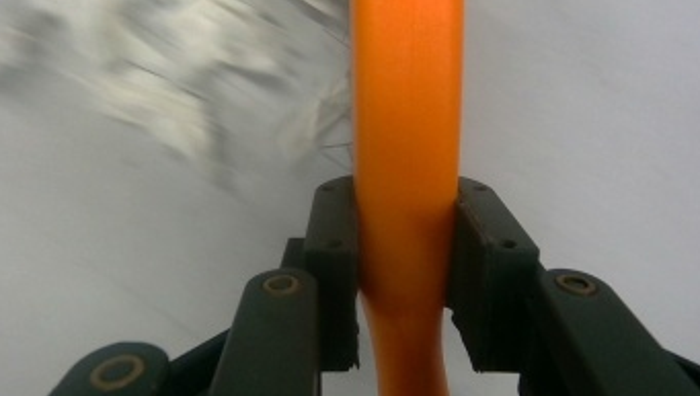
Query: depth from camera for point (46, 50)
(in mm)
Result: About 169 mm
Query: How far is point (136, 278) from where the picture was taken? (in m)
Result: About 0.177 m
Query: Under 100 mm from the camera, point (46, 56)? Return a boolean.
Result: False
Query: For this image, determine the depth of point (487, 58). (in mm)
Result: About 151 mm
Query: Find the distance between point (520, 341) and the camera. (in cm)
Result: About 7.8 cm
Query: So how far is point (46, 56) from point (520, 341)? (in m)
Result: About 0.189 m
